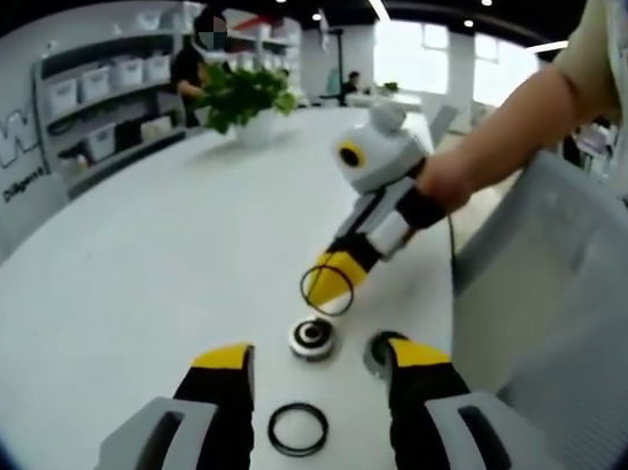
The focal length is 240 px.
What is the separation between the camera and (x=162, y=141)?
81.82 inches

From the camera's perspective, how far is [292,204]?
421 mm

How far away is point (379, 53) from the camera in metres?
3.586

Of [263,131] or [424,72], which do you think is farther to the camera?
[424,72]

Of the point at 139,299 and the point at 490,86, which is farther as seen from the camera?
the point at 490,86

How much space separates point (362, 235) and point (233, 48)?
3.454 m

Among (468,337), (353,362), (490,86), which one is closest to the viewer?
(353,362)

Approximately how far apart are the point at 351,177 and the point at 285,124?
1008 millimetres

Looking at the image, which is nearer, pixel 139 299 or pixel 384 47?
pixel 139 299

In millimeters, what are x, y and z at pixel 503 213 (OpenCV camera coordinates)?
(223, -25, 225)

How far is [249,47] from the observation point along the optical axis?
249.8 centimetres

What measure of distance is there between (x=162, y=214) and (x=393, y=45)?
4.966 m

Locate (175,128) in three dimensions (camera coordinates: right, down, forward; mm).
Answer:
(-1330, -1012, 1910)

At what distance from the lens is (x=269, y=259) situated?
1.008ft

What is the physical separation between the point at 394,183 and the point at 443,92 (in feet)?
16.109

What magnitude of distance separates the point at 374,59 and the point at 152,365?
5.116m

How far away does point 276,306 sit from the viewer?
24.5cm

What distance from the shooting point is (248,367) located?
0.282 ft

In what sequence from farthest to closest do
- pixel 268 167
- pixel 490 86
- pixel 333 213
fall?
1. pixel 490 86
2. pixel 268 167
3. pixel 333 213

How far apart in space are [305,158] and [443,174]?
46.7 centimetres

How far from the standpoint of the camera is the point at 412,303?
0.778 ft

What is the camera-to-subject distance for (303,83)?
162.23 inches

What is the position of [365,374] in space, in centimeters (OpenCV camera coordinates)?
(4.3, 11.8, 17.9)
